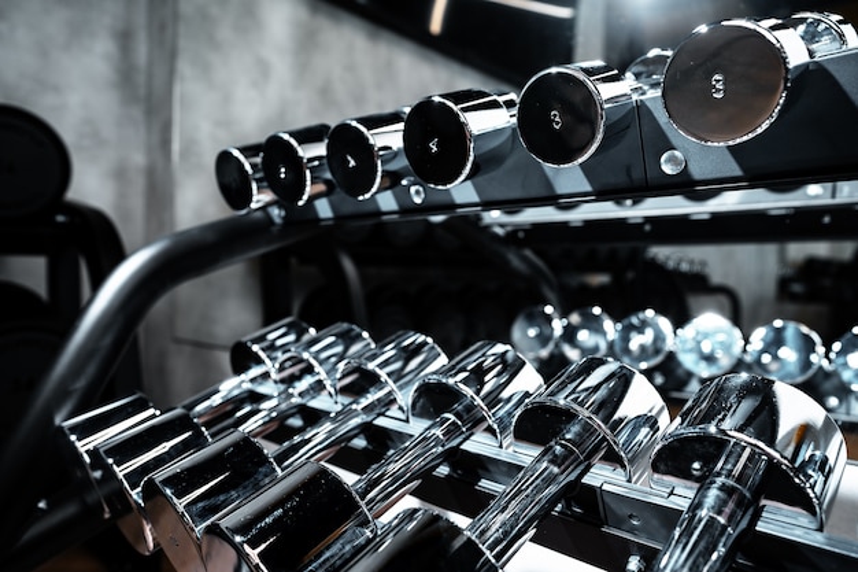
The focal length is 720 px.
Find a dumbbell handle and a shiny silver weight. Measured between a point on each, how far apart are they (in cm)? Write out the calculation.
Dumbbell handle: pixel (537, 490), depth ~ 39.1 cm
Shiny silver weight: pixel (191, 435), depth ~ 49.9 cm
Offset across the image ~ 22.5 cm
Depth offset = 49.9 - 39.1 = 10.8 cm
Total distance = sqrt(offset across the image**2 + depth offset**2) = sqrt(22.5**2 + 10.8**2) = 25.0 cm
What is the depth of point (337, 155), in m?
0.501
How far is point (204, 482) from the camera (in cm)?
41.5
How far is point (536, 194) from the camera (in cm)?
45.7
